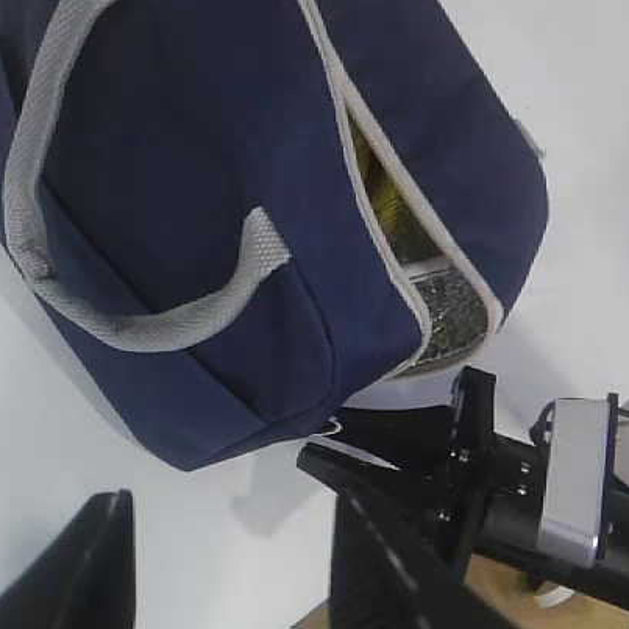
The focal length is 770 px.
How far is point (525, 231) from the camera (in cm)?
33.7
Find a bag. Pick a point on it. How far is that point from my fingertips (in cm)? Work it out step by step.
Where the fingertips would meet: pixel (236, 548), depth ≈ 12.0 cm
Bag: pixel (191, 200), depth ≈ 27.8 cm
Forward = object depth - fingertip depth = 27.8 - 12.0 = 15.8 cm
Right of the fingertips ≈ -1.4 cm
Down from the fingertips ≈ -8.5 cm
Total distance = √(forward² + right² + down²) = √(15.8² + (-1.4)² + (-8.5)²) = 18.0 cm
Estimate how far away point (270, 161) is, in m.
0.26
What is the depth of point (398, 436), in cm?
38.7
